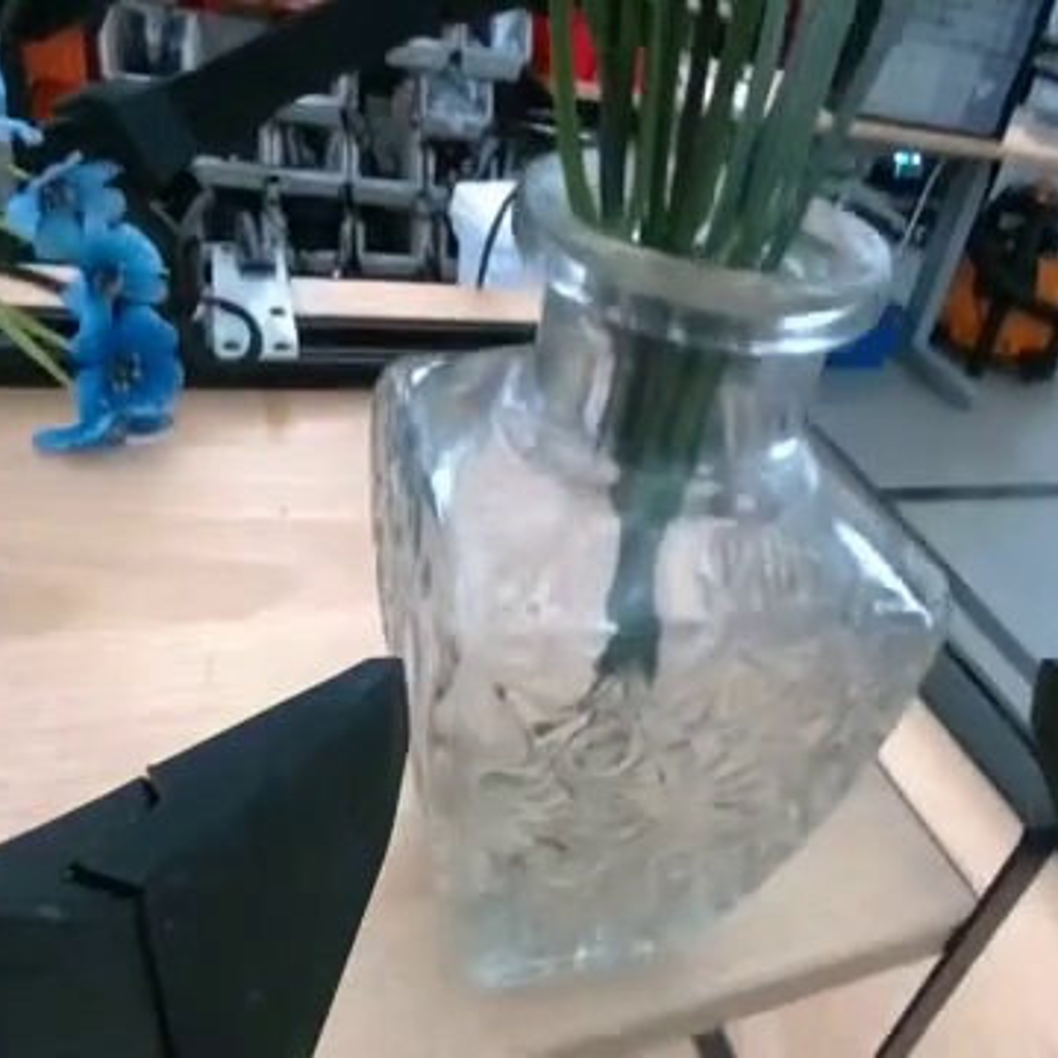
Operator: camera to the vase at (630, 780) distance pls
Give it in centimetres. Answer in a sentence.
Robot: In this image, the depth of the vase at (630, 780) is roughly 12.5 centimetres.
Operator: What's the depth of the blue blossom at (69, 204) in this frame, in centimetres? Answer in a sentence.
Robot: The estimated depth of the blue blossom at (69, 204) from the camera is 25.4 centimetres.
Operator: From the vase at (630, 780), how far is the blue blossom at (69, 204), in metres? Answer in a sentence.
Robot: Taking depth into account, the vase at (630, 780) and the blue blossom at (69, 204) are 0.232 metres apart.
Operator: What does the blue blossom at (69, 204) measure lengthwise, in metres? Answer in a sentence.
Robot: At full length, the blue blossom at (69, 204) measures close to 0.030 metres.
